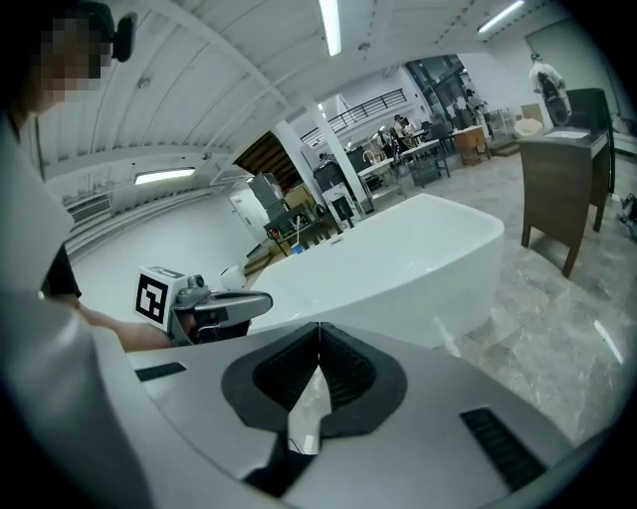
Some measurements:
Question: Depth of the spot at column 323, row 272 from the viewer? Use metres. Just the number.
Answer: 1.14

Question: Tell me the distance from the viewpoint to the spot at column 282, row 117. Use metres. Just the number.
Answer: 2.52

Question: Which sits in front relative to the camera, the spot at column 440, row 184 or the spot at column 263, row 185?
Answer: spot at column 440, row 184

Question: If you measured from the camera, how much farther would the spot at column 326, row 174 be than the spot at column 421, row 276? Use metres. Just the number.
Answer: 2.71

Question: please estimate depth for the spot at column 373, row 206
Use metres. Just the number.
Answer: 2.95

